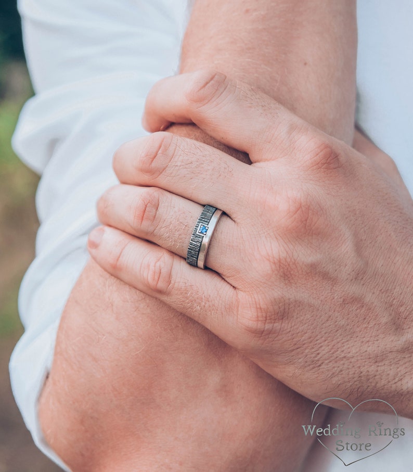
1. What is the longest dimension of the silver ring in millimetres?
approximately 21 mm
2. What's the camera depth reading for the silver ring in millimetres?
approximately 232 mm
